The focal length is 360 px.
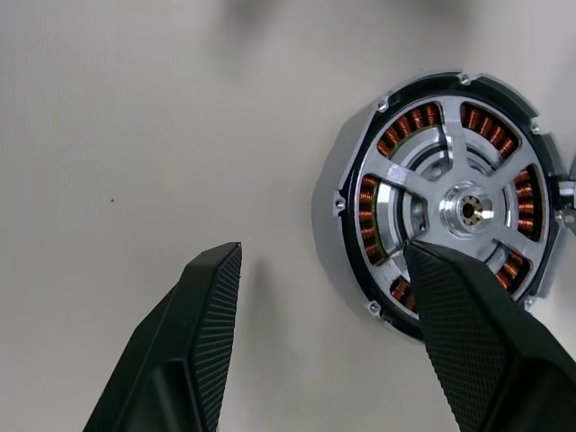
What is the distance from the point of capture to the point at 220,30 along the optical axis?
0.415 ft

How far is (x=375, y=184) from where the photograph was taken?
12.2cm

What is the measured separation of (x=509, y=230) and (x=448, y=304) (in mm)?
71

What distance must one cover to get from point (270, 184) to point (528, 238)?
0.098 m

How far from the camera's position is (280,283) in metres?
0.129

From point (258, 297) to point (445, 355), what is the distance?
68 millimetres

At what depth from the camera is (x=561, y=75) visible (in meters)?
0.163

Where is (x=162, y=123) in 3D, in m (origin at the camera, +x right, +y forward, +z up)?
(-0.044, 0.123, 0.033)

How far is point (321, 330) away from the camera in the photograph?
0.130 m

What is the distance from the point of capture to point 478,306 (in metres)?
0.066

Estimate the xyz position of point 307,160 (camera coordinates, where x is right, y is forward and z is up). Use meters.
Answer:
(0.007, 0.131, 0.021)

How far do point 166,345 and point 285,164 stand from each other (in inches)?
3.26

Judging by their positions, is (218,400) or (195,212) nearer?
(218,400)

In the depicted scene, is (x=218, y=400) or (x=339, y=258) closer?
(x=218, y=400)

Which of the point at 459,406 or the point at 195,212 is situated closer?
the point at 459,406

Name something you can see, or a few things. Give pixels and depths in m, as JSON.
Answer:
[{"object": "motor housing", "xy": [360, 270], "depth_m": 0.124}]

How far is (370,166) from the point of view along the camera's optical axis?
120 mm

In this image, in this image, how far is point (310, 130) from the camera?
131 millimetres
